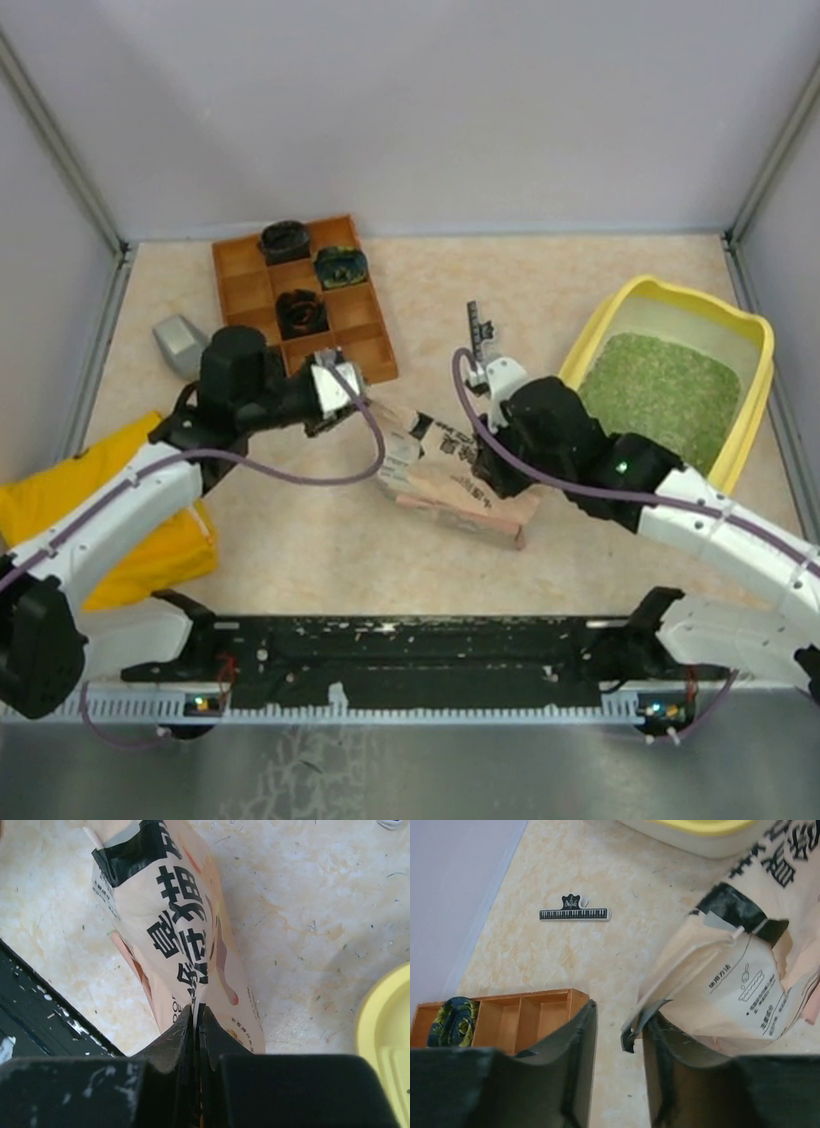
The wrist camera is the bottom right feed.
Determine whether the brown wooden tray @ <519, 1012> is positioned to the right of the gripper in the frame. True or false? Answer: false
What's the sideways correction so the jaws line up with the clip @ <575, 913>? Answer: left by 77 mm
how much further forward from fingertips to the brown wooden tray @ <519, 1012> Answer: 107 mm
